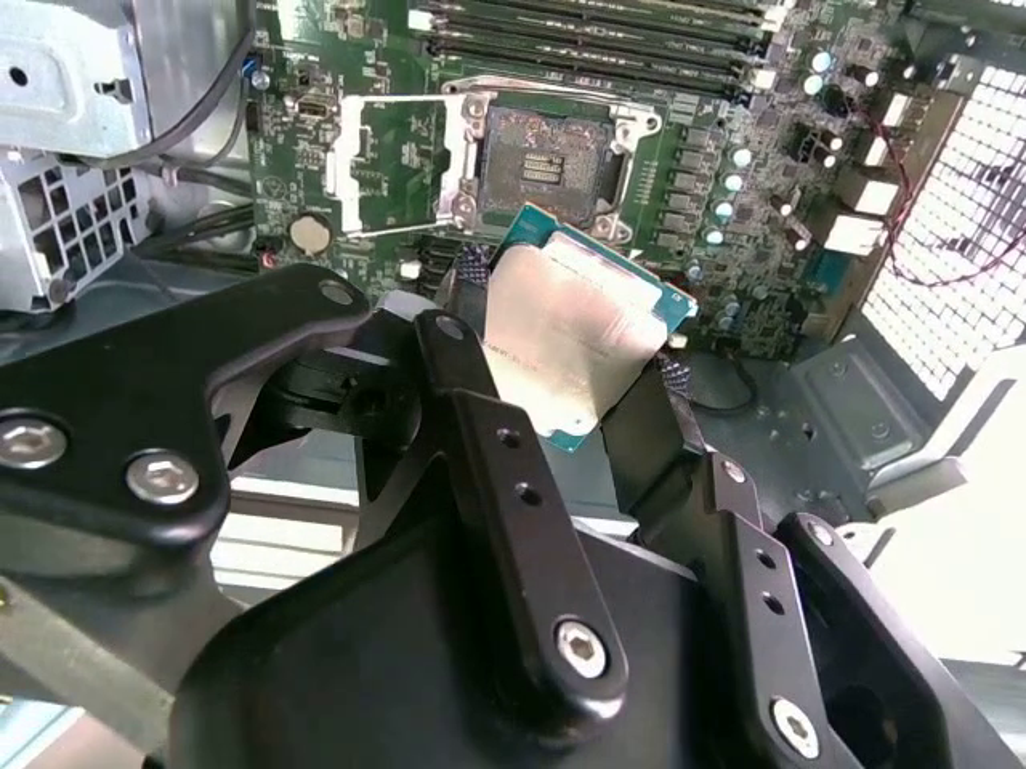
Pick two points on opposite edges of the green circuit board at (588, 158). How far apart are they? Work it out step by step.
Real span ≈ 28.3 cm
Edges: (247, 127), (833, 181)
Span in pixels = √((833 - 247)² + (181 - 127)²) = 588 px
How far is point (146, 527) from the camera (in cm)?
5.7
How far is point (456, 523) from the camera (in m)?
0.078
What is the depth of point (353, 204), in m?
0.278
